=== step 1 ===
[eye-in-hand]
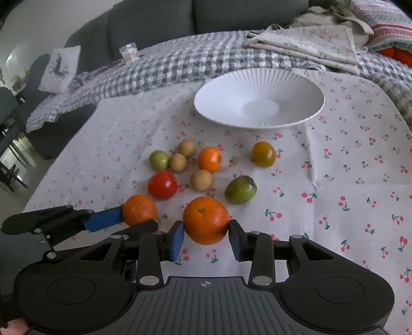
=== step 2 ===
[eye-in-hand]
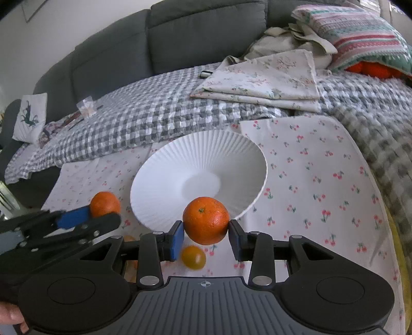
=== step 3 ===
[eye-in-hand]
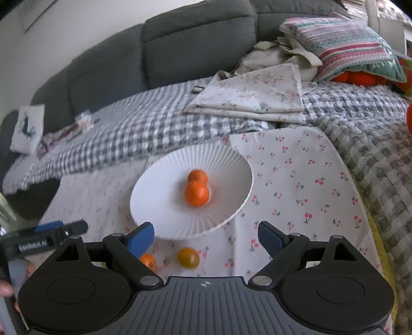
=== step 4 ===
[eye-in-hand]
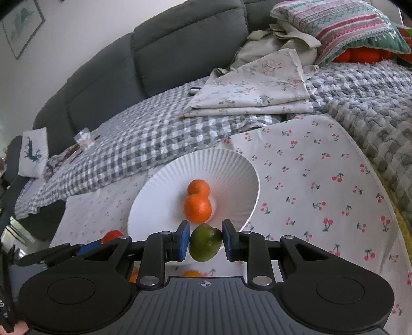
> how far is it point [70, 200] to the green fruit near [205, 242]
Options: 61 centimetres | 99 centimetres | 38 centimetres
61 centimetres
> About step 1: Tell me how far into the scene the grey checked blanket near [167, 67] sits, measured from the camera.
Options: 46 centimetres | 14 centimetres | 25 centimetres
46 centimetres
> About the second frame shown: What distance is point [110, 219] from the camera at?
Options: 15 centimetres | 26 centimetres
15 centimetres
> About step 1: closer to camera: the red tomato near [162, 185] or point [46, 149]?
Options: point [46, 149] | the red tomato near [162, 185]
the red tomato near [162, 185]
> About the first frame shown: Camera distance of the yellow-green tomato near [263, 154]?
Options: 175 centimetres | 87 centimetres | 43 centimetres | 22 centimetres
22 centimetres
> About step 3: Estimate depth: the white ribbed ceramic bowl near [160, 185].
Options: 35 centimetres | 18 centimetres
35 centimetres
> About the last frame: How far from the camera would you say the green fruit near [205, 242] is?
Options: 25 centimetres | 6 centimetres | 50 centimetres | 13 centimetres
13 centimetres
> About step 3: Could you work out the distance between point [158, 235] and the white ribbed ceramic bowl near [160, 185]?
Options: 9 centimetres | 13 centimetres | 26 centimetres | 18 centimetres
13 centimetres
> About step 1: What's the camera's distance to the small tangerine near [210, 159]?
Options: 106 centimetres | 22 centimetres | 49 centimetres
22 centimetres
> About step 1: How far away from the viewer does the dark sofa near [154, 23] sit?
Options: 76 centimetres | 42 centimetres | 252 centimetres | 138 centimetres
76 centimetres
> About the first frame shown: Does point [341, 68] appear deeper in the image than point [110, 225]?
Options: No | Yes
Yes
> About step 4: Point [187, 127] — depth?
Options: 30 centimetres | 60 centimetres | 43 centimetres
43 centimetres
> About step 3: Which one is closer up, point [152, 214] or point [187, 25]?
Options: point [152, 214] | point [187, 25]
point [152, 214]
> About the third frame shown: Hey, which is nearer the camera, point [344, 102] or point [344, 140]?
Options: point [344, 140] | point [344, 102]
point [344, 140]
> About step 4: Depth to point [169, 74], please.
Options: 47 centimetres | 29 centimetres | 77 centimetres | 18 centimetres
77 centimetres
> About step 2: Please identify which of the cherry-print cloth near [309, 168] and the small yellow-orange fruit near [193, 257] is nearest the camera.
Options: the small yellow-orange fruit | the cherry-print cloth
the small yellow-orange fruit
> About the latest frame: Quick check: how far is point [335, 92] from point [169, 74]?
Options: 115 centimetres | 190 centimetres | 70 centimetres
70 centimetres
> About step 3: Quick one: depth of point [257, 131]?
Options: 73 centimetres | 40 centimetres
40 centimetres
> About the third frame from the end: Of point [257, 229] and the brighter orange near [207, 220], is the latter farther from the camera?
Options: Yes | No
No
